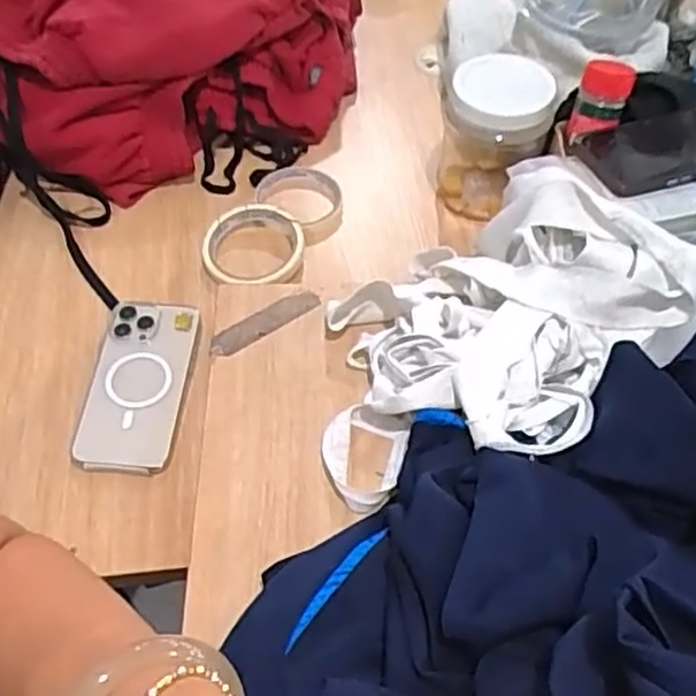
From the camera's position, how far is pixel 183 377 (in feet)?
2.073

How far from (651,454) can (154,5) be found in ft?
1.893

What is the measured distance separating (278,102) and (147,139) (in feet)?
0.477

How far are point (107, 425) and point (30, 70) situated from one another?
0.362 meters

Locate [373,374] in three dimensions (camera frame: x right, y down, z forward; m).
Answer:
(0.019, 0.021, 0.575)

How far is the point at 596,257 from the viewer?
0.550 metres

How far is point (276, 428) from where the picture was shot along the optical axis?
56.8 cm

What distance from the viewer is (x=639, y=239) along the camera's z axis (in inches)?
22.73

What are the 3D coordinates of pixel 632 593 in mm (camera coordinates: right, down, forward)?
(130, 113, 345)

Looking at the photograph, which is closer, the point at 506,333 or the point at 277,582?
the point at 277,582

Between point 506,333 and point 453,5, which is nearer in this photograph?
point 506,333

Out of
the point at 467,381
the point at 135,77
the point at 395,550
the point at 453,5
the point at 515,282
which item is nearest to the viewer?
the point at 395,550

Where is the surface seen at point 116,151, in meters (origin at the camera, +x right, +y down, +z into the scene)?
(-0.217, -0.183, 0.722)

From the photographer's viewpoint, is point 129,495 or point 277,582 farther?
point 129,495

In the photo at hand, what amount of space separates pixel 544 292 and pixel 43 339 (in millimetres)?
417

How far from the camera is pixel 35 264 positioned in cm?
72.2

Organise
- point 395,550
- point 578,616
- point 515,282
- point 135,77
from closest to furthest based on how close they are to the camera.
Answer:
point 578,616
point 395,550
point 515,282
point 135,77

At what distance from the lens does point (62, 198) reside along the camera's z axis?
0.764m

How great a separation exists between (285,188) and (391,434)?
331 mm

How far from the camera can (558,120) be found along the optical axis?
714mm

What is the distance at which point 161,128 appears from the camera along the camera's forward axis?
0.753 m

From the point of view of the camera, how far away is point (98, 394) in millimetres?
613

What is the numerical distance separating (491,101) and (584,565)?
429 millimetres
